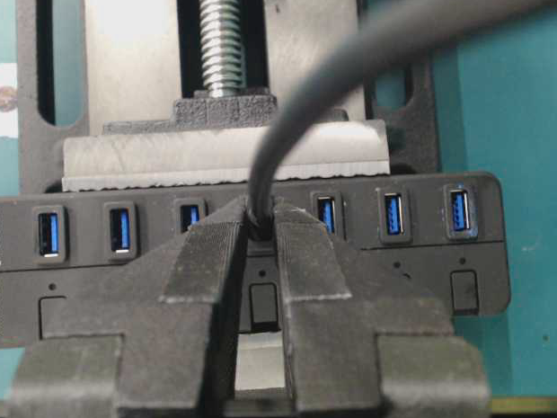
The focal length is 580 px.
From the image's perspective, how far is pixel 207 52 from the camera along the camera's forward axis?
0.636 ft

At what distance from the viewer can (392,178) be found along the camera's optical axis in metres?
0.182

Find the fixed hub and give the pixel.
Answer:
[436,266]

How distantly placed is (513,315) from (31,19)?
0.223m

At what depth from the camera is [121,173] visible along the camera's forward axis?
178 millimetres

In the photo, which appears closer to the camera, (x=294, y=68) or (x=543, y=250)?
(x=294, y=68)

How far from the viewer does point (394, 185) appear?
7.13 inches

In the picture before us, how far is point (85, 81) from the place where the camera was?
20.7 cm

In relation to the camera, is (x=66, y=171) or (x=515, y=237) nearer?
(x=66, y=171)

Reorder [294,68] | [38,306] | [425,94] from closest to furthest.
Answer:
[38,306], [294,68], [425,94]

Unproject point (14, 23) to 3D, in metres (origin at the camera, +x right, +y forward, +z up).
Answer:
(-0.106, 0.234, 0.075)

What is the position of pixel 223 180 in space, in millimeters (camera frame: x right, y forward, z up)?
(-17, 179, 9)

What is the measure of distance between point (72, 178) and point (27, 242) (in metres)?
0.023

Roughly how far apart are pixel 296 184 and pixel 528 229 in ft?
0.372

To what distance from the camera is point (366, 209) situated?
0.590 ft

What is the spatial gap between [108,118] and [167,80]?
0.081ft

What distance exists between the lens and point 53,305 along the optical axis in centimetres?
17.1

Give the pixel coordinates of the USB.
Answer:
(257, 226)

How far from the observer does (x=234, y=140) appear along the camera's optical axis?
18.0cm
